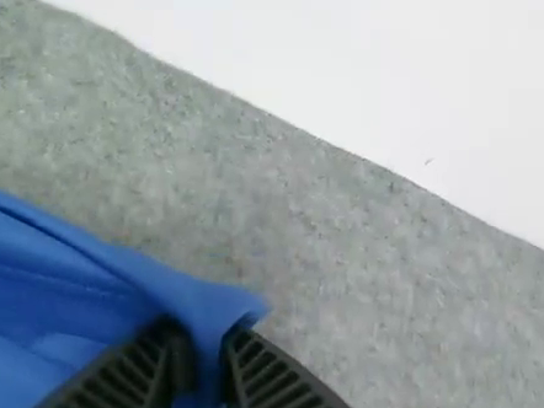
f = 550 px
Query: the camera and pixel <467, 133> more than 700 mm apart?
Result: Nope
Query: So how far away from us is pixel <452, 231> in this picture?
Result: Somewhere near 416 mm.
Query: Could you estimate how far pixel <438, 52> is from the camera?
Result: 333 mm.
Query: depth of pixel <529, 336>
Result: Pixel <529, 336> sits about 415 mm away.
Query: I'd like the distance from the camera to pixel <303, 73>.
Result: Somewhere near 344 mm.
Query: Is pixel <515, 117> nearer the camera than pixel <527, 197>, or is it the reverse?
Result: Pretty sure it's pixel <515, 117>.
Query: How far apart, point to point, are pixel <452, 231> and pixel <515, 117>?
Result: Approximately 91 mm.
